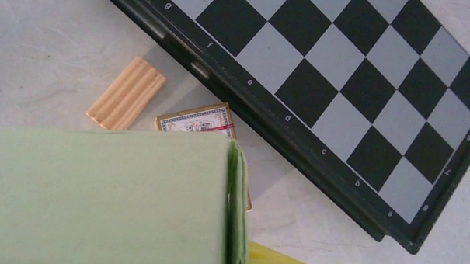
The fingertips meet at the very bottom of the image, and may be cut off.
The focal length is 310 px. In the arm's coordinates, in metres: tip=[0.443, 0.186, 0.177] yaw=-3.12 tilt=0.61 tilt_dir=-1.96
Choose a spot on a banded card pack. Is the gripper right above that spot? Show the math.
Banded card pack: at (198, 119)
Going straight down, the gripper lands at: (174, 209)
Offset right in the image ≈ 0.020 m
Offset up in the image ≈ 0.065 m
Image right, in the arm's axes = (cos(yaw), sin(yaw)) = (cos(-3.12), sin(-3.12)) = (-1.000, -0.022)
Image up, in the arm's axes = (-sin(yaw), cos(yaw)) = (0.022, -1.000)
Move = offset right · image right + offset up · image up = 0.020 · (-1.000, -0.022) + 0.065 · (0.022, -1.000) = (-0.019, -0.065) m
Target = tip + move = (0.443, 0.186) + (-0.019, -0.065) = (0.424, 0.121) m
Distance to move = √((-0.019)² + (-0.065)²) = 0.068 m
Lined up (within 0.02 m)? 0.068 ≥ 0.02, so no
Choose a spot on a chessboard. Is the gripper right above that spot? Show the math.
Chessboard: at (307, 55)
Going straight down, the gripper lands at: (174, 209)
Offset right in the image ≈ 0.102 m
Offset up in the image ≈ 0.115 m
Image right, in the arm's axes = (cos(yaw), sin(yaw)) = (cos(-3.12), sin(-3.12)) = (-1.000, -0.022)
Image up, in the arm's axes = (-sin(yaw), cos(yaw)) = (0.022, -1.000)
Move = offset right · image right + offset up · image up = 0.102 · (-1.000, -0.022) + 0.115 · (0.022, -1.000) = (-0.099, -0.117) m
Target = tip + move = (0.443, 0.186) + (-0.099, -0.117) = (0.344, 0.069) m
Distance to move = √((-0.099)² + (-0.117)²) = 0.153 m
Lined up (within 0.02 m)? 0.153 ≥ 0.02, so no
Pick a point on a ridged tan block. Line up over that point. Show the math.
Ridged tan block: at (127, 93)
Going straight down, the gripper lands at: (174, 209)
Offset right in the image ≈ -0.033 m
Offset up in the image ≈ 0.084 m
Image right, in the arm's axes = (cos(yaw), sin(yaw)) = (cos(-3.12), sin(-3.12)) = (-1.000, -0.022)
Image up, in the arm's axes = (-sin(yaw), cos(yaw)) = (0.022, -1.000)
Move = offset right · image right + offset up · image up = -0.033 · (-1.000, -0.022) + 0.084 · (0.022, -1.000) = (0.035, -0.083) m
Target = tip + move = (0.443, 0.186) + (0.035, -0.083) = (0.478, 0.103) m
Distance to move = √(0.035² + (-0.083)²) = 0.090 m
Lined up before moving (within 0.02 m)? 0.090 ≥ 0.02, so no
